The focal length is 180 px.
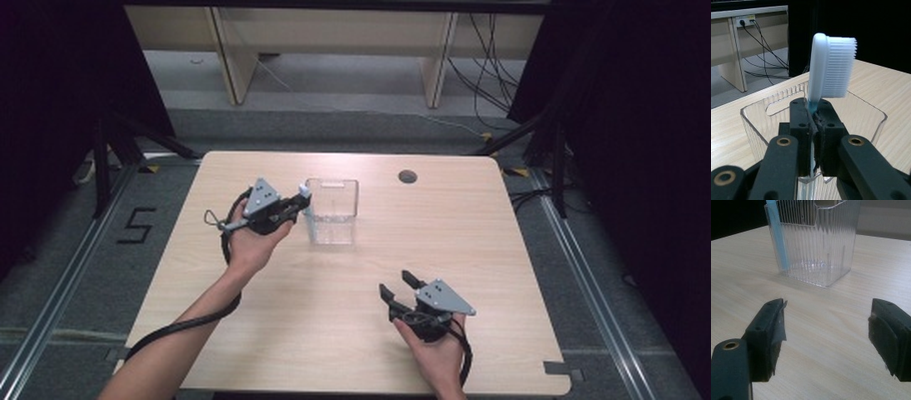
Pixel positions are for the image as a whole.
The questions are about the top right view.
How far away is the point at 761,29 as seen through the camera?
4.204ft

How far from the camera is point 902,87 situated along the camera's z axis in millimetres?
441

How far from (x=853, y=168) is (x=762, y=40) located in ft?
4.50

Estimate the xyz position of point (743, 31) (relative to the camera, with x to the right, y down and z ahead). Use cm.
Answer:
(-45.7, -46.8, 119.1)

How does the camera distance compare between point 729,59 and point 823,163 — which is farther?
point 729,59

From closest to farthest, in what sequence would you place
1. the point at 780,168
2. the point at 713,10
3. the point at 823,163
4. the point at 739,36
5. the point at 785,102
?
the point at 780,168 < the point at 823,163 < the point at 785,102 < the point at 713,10 < the point at 739,36

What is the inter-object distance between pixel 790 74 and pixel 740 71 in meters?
0.37

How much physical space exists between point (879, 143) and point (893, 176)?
0.809 ft

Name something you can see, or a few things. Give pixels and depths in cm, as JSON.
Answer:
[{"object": "toothbrush", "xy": [830, 66], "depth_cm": 8.9}]

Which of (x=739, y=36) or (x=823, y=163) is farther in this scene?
(x=739, y=36)

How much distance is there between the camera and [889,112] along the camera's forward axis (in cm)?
35.4

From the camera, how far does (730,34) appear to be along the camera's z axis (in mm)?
1135

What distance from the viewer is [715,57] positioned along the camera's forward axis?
113.5 cm

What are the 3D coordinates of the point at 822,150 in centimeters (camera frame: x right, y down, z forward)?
(0.5, 2.2, 8.1)

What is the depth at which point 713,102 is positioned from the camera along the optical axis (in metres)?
1.24

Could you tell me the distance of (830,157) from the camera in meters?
0.08

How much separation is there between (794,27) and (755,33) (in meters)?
0.30

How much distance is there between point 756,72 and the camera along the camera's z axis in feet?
5.23
